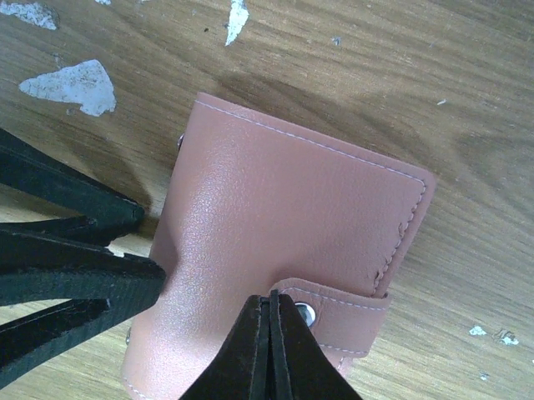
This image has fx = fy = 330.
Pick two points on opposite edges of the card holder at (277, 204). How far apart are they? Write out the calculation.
Actual span ≈ 7.8 cm
Edges: (154, 240), (383, 318)
Span in the image = √((383 − 154)² + (318 − 240)²) = 242 px
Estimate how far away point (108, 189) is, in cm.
10.8
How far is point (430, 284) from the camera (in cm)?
11.9
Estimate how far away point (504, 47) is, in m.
0.10
